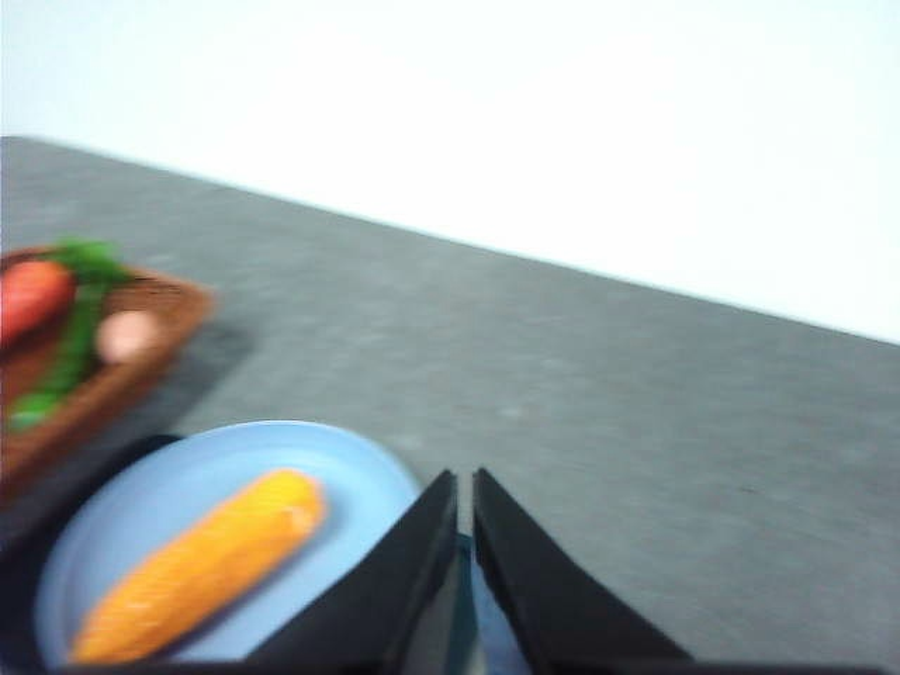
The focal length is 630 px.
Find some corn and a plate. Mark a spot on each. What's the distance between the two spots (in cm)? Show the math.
Corn: at (235, 544), depth ~ 33.8 cm
Plate: at (176, 484), depth ~ 40.9 cm
Offset across the image ~ 6.5 cm
Depth offset = 40.9 - 33.8 = 7.1 cm
Total distance = sqrt(offset across the image**2 + depth offset**2) = sqrt(6.5**2 + 7.1**2) = 9.6 cm
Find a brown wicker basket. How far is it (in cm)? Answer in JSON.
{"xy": [110, 390], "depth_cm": 41.4}
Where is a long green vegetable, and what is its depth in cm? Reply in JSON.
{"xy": [92, 263], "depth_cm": 51.2}
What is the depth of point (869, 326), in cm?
67.5
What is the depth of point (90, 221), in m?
0.727
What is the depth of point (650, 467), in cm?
48.7
